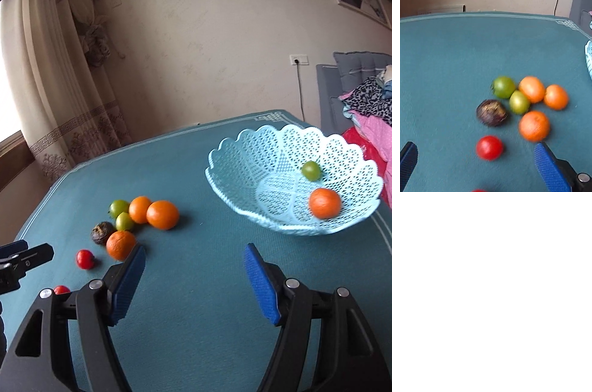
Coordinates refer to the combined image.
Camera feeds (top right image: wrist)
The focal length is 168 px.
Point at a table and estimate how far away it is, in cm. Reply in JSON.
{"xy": [422, 73], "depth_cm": 27.8}
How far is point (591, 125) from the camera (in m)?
0.221
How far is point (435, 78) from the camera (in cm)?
27.3
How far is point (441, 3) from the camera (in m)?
1.250
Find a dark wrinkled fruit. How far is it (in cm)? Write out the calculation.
Pixel: (492, 112)
Edges: (482, 102), (502, 124)
Size in pixels = sqrt((502 - 482)^2 + (124 - 102)^2) = 30 px
Real size ≈ 3.8 cm
Distance from the camera = focal length * real size / size in pixels = 168 * 3.8 / 30 = 21.3 cm
